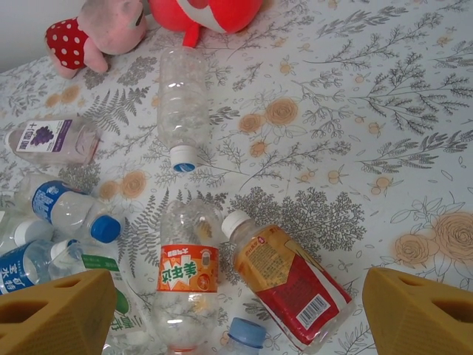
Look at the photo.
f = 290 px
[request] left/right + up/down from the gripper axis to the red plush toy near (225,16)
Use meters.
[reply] The sideways and vertical offset from the gripper's axis to the red plush toy near (225,16) is 0.016 meters to the left and 0.093 meters up.
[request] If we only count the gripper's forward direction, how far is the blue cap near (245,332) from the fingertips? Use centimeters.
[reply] For the fingertips to be even with the blue cap near (245,332), the arm must advance 9.2 centimeters.
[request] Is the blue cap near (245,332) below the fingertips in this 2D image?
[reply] Yes.
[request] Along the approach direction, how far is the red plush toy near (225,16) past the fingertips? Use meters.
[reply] Along where the gripper points, the separation between its tips and the red plush toy near (225,16) is 0.365 meters.
